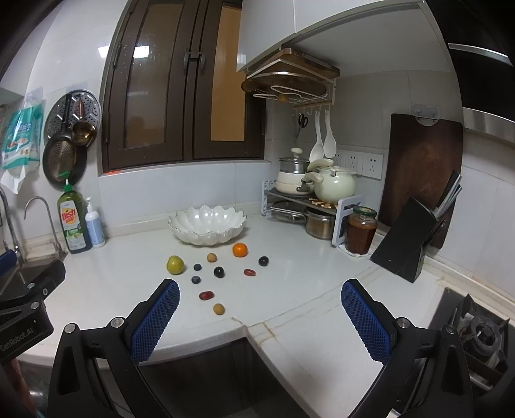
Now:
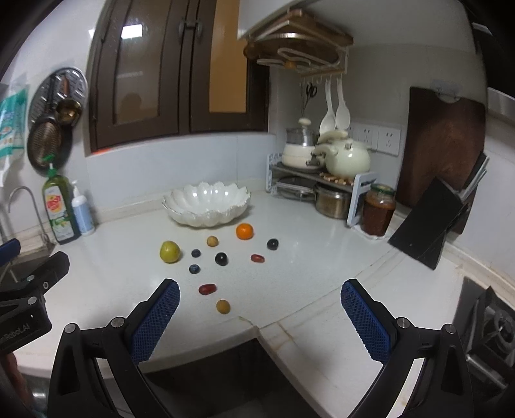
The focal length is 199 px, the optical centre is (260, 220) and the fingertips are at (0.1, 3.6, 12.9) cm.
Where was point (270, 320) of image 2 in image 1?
[257, 321]
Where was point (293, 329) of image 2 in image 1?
[275, 328]
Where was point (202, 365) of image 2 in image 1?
[201, 366]
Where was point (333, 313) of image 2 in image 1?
[311, 316]
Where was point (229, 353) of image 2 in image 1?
[224, 354]
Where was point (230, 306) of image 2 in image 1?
[225, 308]
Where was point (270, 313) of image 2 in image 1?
[258, 315]
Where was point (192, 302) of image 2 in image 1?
[193, 305]
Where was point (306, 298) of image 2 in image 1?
[289, 304]
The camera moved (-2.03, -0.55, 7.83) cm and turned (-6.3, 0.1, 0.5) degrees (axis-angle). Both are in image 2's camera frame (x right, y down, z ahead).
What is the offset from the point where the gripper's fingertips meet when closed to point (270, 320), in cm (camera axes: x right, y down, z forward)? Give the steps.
Same point in image 1: (257, 321)
Lens distortion: small
Corrected for the turn = (257, 321) rotated by (6.3, -0.1, -0.5) degrees = (258, 295)
Shift in y = 295 − 320 = -25 px
Pixels from centre = 295 − 220 = 75 px
Depth = (focal length × move down − pixels from centre × move ahead) ÷ shift = (199 × (-0.55) − 75 × 7.83) ÷ (-25) = (-109.45 − 587.25) ÷ (-25) = -696.7 ÷ (-25) = 27.9 cm
Right of the camera ≈ 1.5 cm
Down from the camera ≈ 15.5 cm
From the fingertips = (right, down, depth) − fingertips = (1.5, 15.5, 27.9) − (0.1, 3.6, 12.9) = (1.4, 11.9, 15.0) cm
Between the fingers? no
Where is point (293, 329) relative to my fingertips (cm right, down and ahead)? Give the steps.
Same point in image 1: (275, 328)
Lens distortion: significant, but it mostly cancels in the depth
Corrected for the turn = (275, 328) rotated by (6.3, -0.1, -0.5) degrees = (275, 301)
Shift in y = 301 − 329 = -28 px
Pixels from centre = 301 − 220 = 81 px
Depth = (focal length × move down − pixels from centre × move ahead) ÷ shift = (199 × (-0.55) − 81 × 7.83) ÷ (-28) = (-109.45 − 634.23) ÷ (-28) = -743.68 ÷ (-28) = 26.6 cm
Right of the camera ≈ 5.0 cm
Down from the camera ≈ 16.6 cm
From the fingertips = (right, down, depth) − fingertips = (5.0, 16.6, 26.6) − (0.1, 3.6, 12.9) = (4.9, 13.0, 13.7) cm
Between the fingers? no
